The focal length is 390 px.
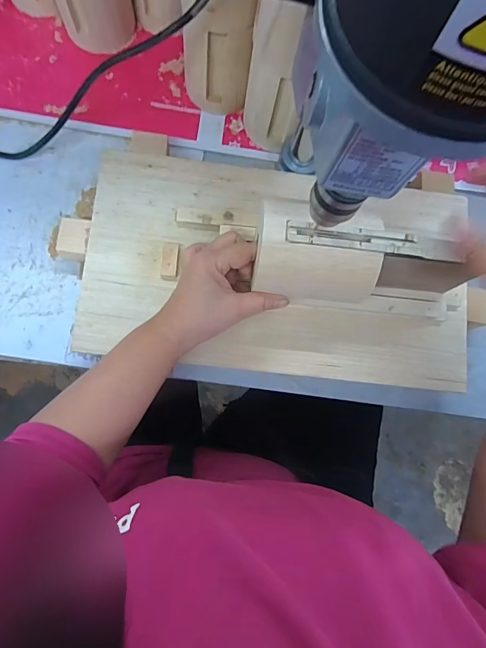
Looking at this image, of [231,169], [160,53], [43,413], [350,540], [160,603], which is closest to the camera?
[160,603]

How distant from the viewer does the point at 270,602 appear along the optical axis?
0.588 ft

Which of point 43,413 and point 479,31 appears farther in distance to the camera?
point 43,413

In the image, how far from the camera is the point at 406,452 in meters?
1.116

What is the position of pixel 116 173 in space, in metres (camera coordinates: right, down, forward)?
(-0.129, -0.152, 0.403)

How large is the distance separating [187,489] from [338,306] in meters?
0.231

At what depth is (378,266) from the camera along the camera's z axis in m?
0.321

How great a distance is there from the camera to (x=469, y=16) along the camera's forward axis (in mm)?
106

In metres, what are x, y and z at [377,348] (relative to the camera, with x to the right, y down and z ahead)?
(0.133, 0.025, 0.393)

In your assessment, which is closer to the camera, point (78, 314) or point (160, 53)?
point (78, 314)

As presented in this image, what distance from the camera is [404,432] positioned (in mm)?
1119

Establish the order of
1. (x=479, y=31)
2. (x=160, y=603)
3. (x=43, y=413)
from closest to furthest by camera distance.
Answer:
(x=479, y=31) → (x=160, y=603) → (x=43, y=413)

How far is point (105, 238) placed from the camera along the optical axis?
391mm

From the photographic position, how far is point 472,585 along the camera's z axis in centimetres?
25.4

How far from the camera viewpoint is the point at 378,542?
0.769 ft

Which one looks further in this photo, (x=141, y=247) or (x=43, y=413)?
(x=141, y=247)

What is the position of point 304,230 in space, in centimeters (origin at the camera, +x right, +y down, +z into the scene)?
(4.9, -7.4, 31.8)

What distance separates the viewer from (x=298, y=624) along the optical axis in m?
0.171

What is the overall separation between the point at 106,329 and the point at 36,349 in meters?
0.083

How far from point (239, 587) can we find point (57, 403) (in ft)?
0.614

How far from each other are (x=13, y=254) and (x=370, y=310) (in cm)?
36.9

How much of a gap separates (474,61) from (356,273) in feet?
0.715

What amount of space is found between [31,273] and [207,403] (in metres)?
0.719
